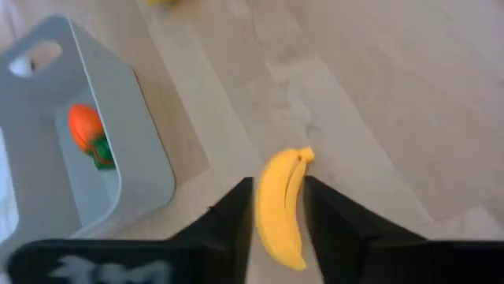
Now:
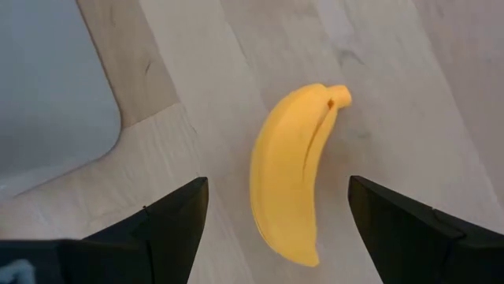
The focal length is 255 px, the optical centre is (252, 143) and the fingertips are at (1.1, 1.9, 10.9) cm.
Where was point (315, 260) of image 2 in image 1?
[303, 265]
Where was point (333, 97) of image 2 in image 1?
[301, 154]
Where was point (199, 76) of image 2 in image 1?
[222, 150]
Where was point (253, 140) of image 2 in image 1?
[257, 187]
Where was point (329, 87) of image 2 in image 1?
[299, 148]
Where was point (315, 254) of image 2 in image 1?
[302, 260]
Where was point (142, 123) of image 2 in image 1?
[188, 183]
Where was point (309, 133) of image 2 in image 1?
[286, 176]
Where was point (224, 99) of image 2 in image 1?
[238, 162]
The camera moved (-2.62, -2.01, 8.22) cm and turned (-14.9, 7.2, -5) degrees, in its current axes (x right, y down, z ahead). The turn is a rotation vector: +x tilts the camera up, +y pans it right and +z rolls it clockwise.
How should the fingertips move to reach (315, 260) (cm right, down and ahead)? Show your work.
In image 1: (303, 265)
Lens distortion: small
With the camera's turn undone = (303, 265) rotated by (14.9, -7.2, 5) degrees = (260, 192)
Shift in y = 192 − 260 = -68 px
Pixels from centre = 192 − 143 = 49 px
Depth = (focal length × move down − pixels from centre × move ahead) / shift = (255 × (-2.01) − 49 × 8.22) / (-68) = (-512.55 − 402.78) / (-68) = -915.33 / (-68) = 13.5 cm
Right of the camera = (x − centre x) × depth / focal length = (315 − 252) × 13.5 / 255 = 3.3 cm
Down from the camera = (y − centre y) × depth / focal length = (260 − 143) × 13.5 / 255 = 6.2 cm
From the fingertips = (right, down, depth) − fingertips = (3.3, 6.2, 13.5) − (1.1, 1.9, 10.9) = (2.2, 4.3, 2.6) cm
If I closed now, would that point be between the fingertips? no
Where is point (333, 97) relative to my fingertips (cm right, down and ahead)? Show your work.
In image 1: (301, 154)
Lens distortion: small
With the camera's turn undone = (301, 154) rotated by (14.9, -7.2, 5) degrees = (271, 90)
Shift in x = 271 − 333 = -62 px
Pixels from centre = 271 − 252 = 19 px
Depth = (focal length × move right − pixels from centre × move ahead) / shift = (255 × (-2.62) − 19 × 8.22) / (-62) = (-668.1 − 156.18) / (-62) = -824.28 / (-62) = 13.3 cm
Right of the camera = (x − centre x) × depth / focal length = (333 − 252) × 13.3 / 255 = 4.2 cm
Down from the camera = (y − centre y) × depth / focal length = (97 − 143) × 13.3 / 255 = -2.4 cm
From the fingertips = (right, down, depth) − fingertips = (4.2, -2.4, 13.3) − (1.1, 1.9, 10.9) = (3.1, -4.3, 2.4) cm
If I closed now, would that point be between the fingertips? no
